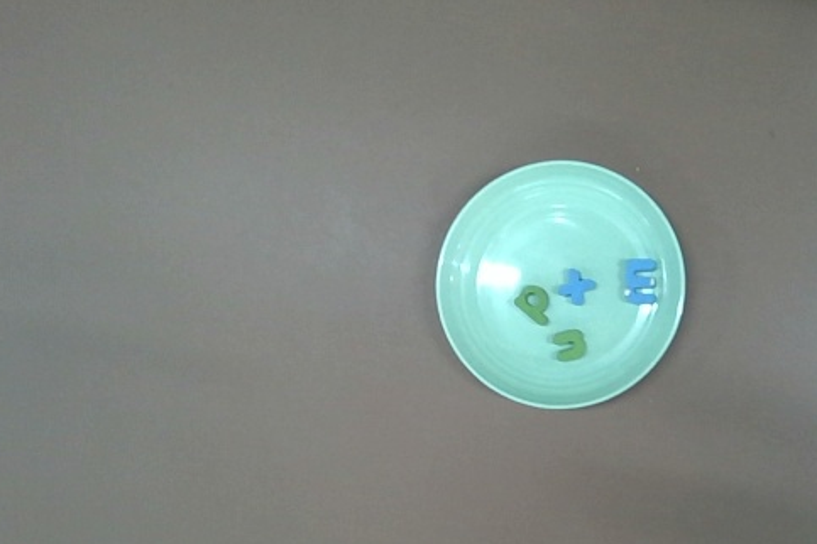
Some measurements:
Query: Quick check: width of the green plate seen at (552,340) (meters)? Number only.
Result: 0.199
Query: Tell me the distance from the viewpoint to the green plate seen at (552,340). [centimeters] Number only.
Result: 55.1
